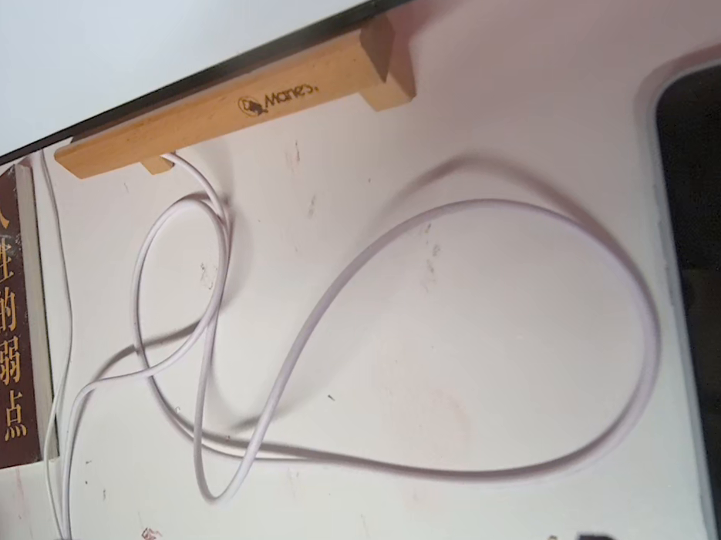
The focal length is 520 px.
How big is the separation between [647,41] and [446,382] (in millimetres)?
136

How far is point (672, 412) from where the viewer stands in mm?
179

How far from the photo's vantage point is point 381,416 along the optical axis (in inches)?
9.04

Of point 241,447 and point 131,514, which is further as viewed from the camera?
point 131,514

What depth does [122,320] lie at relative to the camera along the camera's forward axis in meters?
0.324

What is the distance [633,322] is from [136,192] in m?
0.281

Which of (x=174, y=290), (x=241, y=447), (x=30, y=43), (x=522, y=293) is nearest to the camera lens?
(x=522, y=293)

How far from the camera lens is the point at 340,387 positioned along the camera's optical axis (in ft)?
0.789

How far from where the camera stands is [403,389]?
225 millimetres

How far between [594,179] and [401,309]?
88 millimetres

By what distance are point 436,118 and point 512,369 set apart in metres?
0.101

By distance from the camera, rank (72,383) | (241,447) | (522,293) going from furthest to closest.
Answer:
(72,383) → (241,447) → (522,293)

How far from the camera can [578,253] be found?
0.640 ft

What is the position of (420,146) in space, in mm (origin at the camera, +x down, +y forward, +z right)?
(-50, 228, 25)

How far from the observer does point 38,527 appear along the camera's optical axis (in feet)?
1.181

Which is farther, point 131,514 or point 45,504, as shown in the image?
point 45,504

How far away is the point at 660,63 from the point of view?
186 millimetres

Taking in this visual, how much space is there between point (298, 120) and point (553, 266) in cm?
13.9

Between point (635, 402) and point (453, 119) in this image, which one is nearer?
point (635, 402)

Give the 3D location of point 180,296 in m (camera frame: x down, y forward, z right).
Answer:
(0.015, 0.299, -0.107)

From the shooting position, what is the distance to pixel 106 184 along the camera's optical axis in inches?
13.40

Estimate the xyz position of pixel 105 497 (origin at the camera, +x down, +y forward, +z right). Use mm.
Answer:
(137, 323, -166)

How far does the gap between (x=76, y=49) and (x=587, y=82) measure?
21.2 cm
